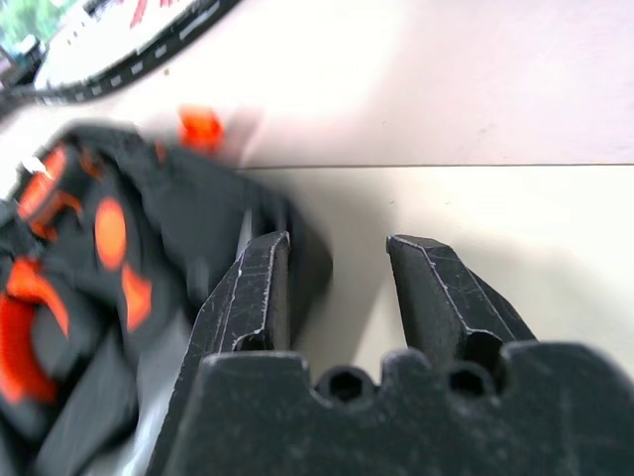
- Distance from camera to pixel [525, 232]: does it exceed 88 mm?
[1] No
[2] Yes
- [2] Yes
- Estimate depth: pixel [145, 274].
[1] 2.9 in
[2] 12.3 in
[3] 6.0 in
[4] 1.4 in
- [3] 6.0 in
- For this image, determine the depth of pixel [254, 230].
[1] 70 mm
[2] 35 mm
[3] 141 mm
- [3] 141 mm
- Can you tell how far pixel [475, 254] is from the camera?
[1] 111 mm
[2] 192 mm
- [1] 111 mm
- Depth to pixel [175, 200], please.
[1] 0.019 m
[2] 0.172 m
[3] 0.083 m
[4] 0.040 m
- [2] 0.172 m
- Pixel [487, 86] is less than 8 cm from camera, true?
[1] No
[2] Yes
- [1] No
